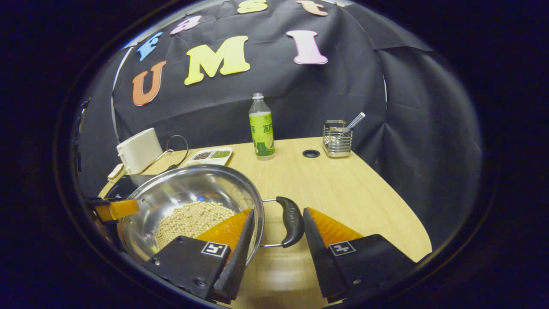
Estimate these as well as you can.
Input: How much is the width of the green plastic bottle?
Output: around 2.4 in
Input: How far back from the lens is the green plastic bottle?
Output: around 13.6 in
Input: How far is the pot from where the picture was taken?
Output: around 9.2 in
